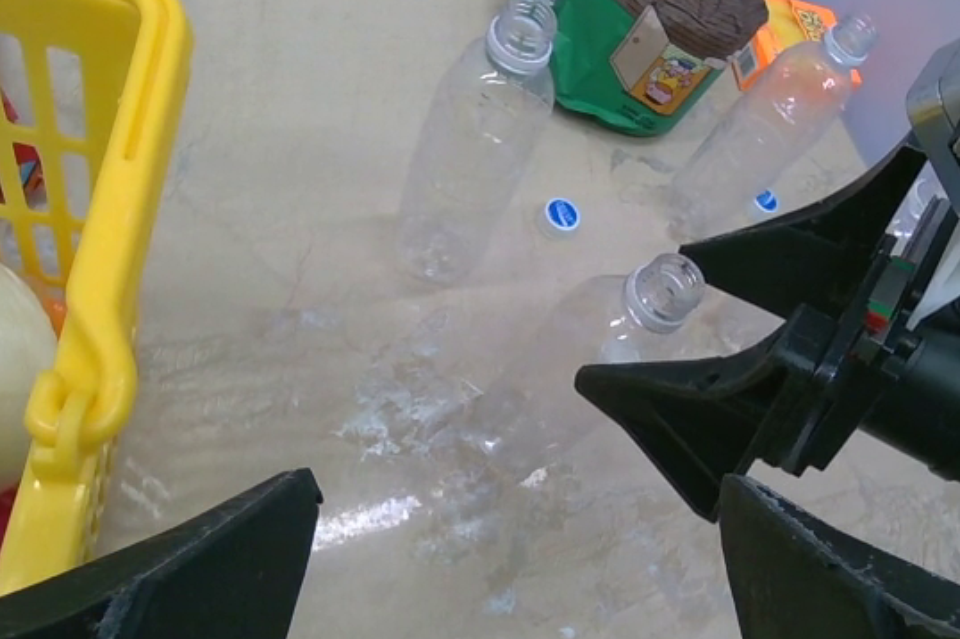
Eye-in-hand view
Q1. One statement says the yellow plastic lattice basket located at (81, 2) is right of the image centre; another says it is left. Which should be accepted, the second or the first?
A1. the second

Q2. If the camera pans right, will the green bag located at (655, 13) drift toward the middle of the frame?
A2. yes

